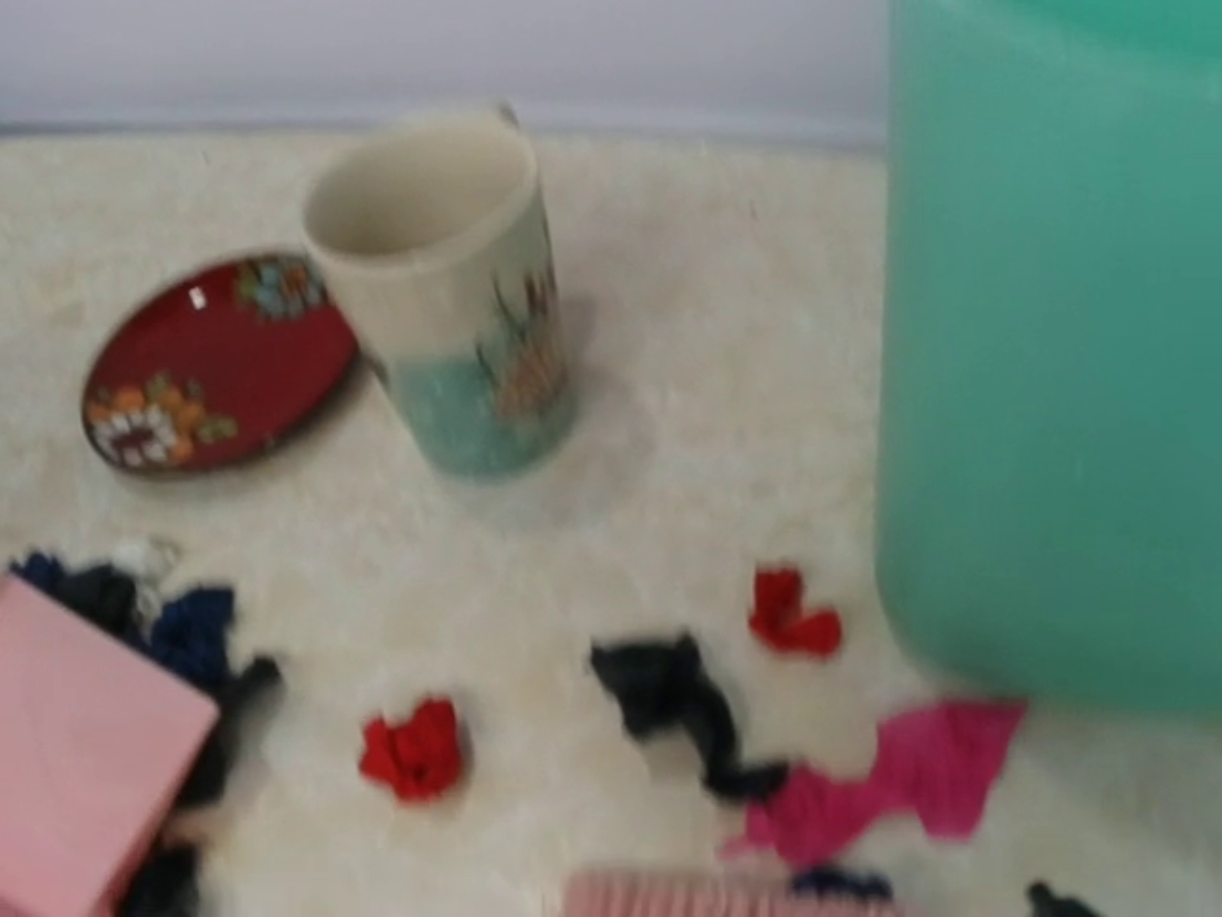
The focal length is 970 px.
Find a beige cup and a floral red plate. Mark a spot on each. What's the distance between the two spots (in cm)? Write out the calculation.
Beige cup: pixel (426, 224), depth ≈ 39.8 cm
Floral red plate: pixel (226, 362), depth ≈ 49.5 cm
Offset in the image plane ≈ 13.4 cm
Depth offset = 49.5 - 39.8 = 9.7 cm
Total distance = sqrt(offset in the image plane^2 + depth offset^2) = sqrt(13.4^2 + 9.7^2) = 16.5 cm
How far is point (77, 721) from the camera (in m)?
0.353
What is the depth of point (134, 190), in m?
0.637
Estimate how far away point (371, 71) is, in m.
0.629
